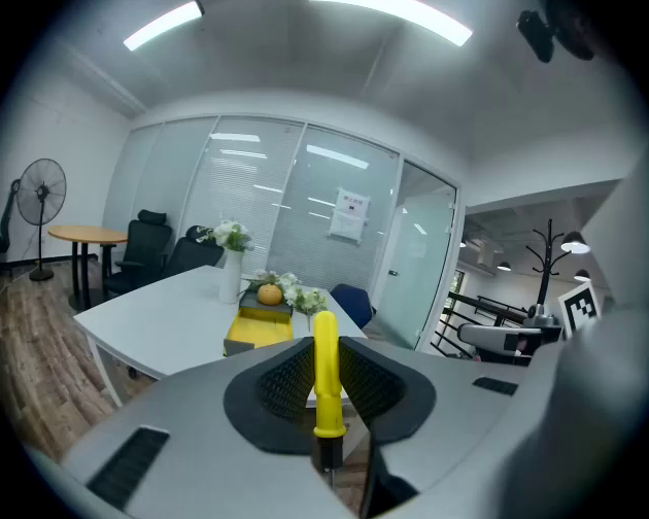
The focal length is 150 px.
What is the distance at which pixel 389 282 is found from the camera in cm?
236.5

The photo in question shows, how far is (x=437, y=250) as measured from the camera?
175.9 centimetres

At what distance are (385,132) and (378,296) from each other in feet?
7.560

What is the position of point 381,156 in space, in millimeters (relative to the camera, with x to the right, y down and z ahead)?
(631, -1152, 1482)

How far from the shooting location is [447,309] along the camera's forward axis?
164.0 centimetres

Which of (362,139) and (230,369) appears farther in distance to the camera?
(362,139)

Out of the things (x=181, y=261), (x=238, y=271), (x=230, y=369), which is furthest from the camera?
(x=181, y=261)

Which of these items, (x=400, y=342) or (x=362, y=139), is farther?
(x=400, y=342)

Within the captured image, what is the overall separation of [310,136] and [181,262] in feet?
5.821

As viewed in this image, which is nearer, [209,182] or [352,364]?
[352,364]

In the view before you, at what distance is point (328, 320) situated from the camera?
0.118 m

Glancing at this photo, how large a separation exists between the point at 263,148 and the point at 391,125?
1559 millimetres

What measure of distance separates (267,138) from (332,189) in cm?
94.1

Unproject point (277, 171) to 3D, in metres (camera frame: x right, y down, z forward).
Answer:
(-0.475, -0.894, 1.420)

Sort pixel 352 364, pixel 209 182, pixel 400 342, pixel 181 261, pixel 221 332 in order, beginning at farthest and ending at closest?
pixel 400 342 → pixel 209 182 → pixel 181 261 → pixel 221 332 → pixel 352 364

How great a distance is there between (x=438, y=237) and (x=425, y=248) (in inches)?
8.94

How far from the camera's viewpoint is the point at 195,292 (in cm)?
58.8

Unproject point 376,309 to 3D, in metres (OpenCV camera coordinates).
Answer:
(0.867, 0.837, 2.455)

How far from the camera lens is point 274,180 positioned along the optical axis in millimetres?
1424

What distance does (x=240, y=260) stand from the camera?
62.8 cm

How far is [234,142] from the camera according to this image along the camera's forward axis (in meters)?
1.360

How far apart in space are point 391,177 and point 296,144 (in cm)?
108.8

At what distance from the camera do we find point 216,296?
640 mm
